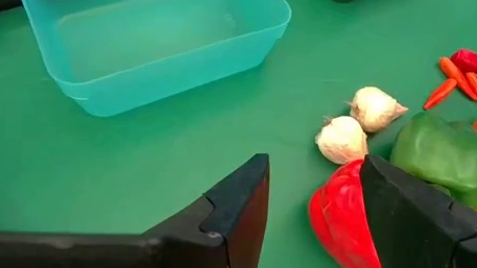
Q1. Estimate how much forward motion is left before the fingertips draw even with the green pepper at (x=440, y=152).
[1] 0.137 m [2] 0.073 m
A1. [1] 0.137 m

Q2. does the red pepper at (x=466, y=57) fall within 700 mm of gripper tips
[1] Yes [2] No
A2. [1] Yes

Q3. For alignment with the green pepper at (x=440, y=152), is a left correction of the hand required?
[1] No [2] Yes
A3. [1] No

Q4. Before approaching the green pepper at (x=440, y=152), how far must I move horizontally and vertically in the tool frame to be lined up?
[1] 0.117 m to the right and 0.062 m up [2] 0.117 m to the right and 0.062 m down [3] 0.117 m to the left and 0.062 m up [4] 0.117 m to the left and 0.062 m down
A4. [2] 0.117 m to the right and 0.062 m down

